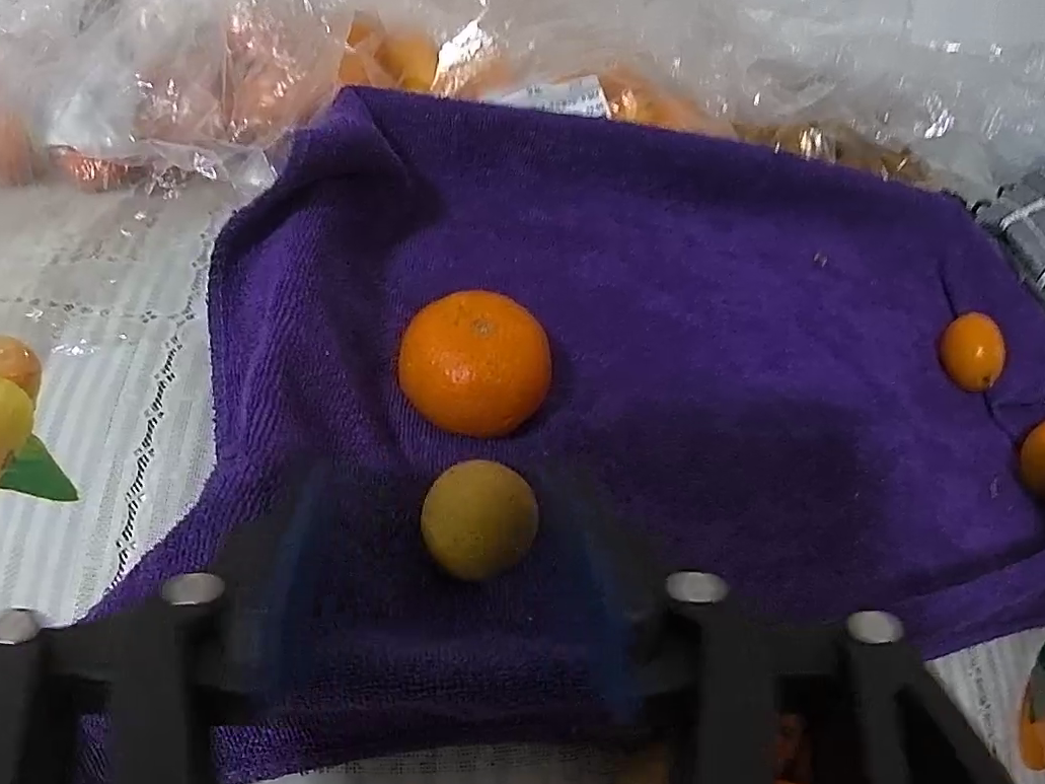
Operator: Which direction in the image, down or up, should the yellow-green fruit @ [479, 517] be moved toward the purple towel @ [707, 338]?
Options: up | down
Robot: up
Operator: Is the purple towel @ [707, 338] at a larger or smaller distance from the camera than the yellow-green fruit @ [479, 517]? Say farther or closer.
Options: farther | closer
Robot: farther
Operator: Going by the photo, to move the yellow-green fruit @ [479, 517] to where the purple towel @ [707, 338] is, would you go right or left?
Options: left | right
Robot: right
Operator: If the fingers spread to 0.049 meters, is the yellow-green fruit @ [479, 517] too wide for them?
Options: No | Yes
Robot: No
